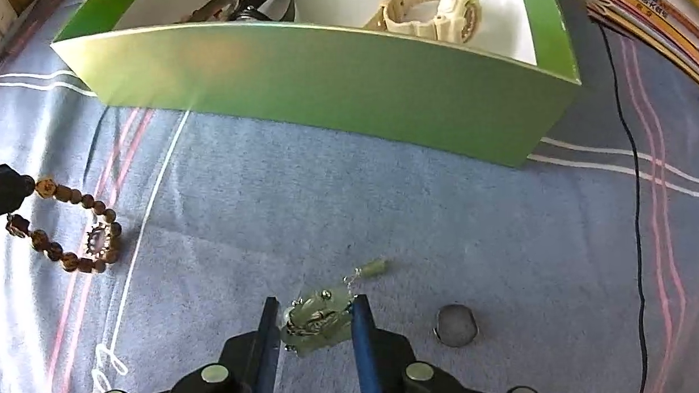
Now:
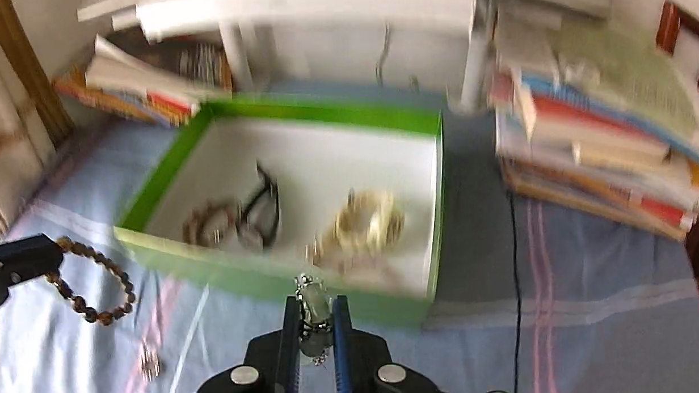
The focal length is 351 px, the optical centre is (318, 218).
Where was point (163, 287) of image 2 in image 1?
[124, 126]
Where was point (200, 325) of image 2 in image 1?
[174, 168]
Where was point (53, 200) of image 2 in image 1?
[10, 69]
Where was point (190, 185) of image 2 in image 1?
out of view
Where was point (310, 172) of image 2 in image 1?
out of view
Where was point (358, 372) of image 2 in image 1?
on the gripper
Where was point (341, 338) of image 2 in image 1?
on the gripper
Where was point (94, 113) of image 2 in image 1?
out of view
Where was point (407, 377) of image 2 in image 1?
on the gripper
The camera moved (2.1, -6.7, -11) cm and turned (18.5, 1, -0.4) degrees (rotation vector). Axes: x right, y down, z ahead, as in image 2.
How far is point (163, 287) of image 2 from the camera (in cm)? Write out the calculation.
In image 1: (124, 126)
Lens distortion: too large to triangulate
Depth ≈ 32.8 cm
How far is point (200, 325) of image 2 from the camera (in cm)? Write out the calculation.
In image 1: (174, 168)
Lens distortion: too large to triangulate
Depth ≈ 30.1 cm
